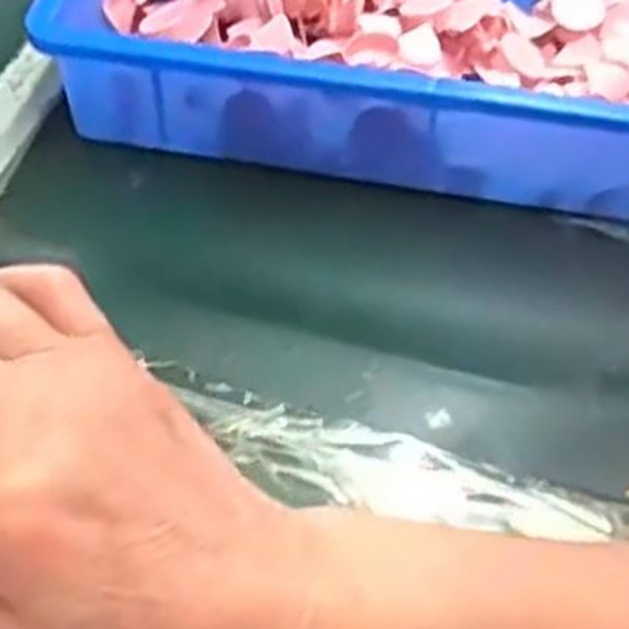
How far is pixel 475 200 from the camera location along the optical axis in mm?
629

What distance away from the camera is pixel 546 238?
61.5cm

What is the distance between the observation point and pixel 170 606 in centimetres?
25.4

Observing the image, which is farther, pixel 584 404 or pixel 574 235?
pixel 574 235

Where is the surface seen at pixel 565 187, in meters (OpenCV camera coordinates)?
(0.134, -0.067, 0.614)

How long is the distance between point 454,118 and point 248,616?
377 mm

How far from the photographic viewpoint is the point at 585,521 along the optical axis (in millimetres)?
494

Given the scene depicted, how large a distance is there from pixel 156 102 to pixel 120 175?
0.153 ft

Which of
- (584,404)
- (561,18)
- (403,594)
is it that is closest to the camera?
(403,594)

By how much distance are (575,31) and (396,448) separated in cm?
29.5

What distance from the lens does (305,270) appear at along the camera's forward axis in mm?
629

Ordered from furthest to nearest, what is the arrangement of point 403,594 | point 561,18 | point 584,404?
point 561,18, point 584,404, point 403,594

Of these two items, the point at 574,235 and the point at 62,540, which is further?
the point at 574,235

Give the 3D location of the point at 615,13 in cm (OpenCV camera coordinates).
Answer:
(17.8, -17.7, 68.8)

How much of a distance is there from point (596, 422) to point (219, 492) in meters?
0.302

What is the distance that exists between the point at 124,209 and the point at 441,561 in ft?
1.259

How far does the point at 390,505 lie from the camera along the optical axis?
0.501 meters

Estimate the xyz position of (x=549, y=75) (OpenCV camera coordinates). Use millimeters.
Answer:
(133, -135, 658)

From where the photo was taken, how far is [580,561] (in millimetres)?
295

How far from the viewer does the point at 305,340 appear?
1.819ft

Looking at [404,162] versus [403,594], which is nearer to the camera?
[403,594]

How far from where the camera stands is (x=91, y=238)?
0.611 metres

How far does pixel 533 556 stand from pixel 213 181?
0.389 meters
